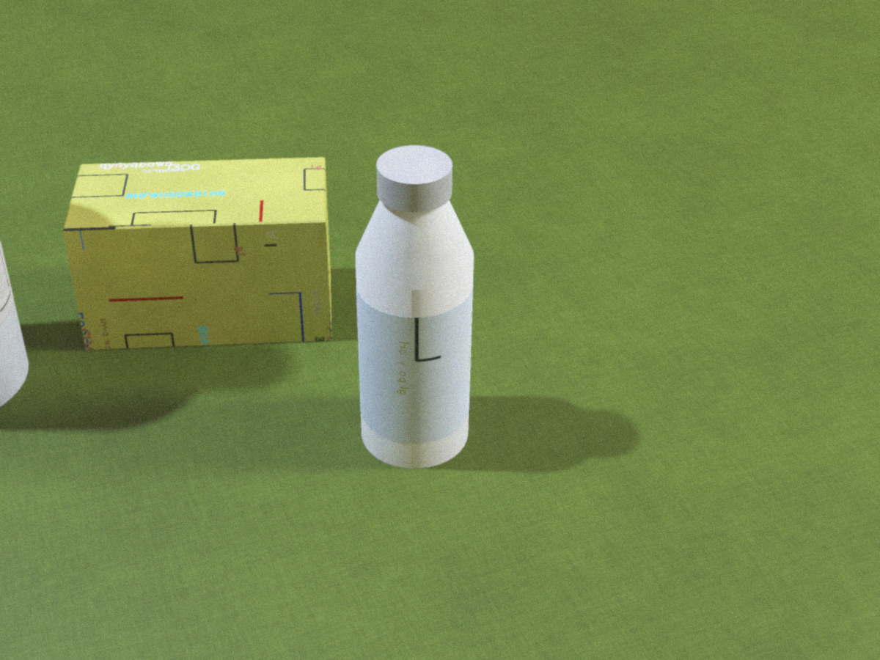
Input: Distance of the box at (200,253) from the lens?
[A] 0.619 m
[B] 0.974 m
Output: A
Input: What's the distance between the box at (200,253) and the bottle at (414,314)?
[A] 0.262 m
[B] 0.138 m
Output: B
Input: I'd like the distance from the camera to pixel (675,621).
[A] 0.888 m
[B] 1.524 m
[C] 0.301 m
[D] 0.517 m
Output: D
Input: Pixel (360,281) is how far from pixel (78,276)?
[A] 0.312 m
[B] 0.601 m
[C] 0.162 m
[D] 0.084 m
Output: C
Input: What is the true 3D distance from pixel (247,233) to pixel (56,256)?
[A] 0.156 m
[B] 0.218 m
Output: A
